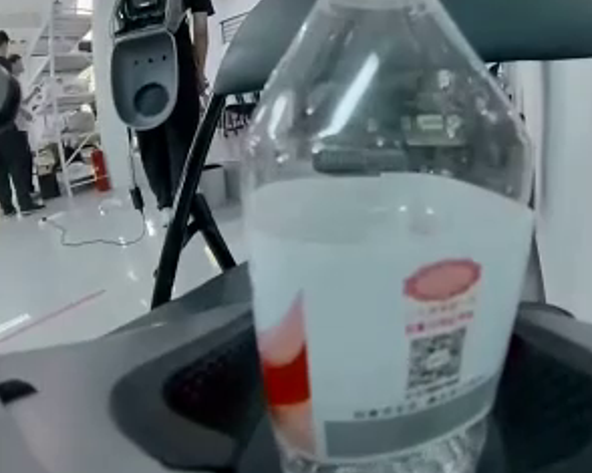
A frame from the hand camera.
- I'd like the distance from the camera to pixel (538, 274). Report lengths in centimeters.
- 76 centimeters
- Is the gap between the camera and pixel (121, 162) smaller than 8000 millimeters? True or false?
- true
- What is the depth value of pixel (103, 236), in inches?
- 73 inches
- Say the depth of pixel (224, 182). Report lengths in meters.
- 2.01 meters
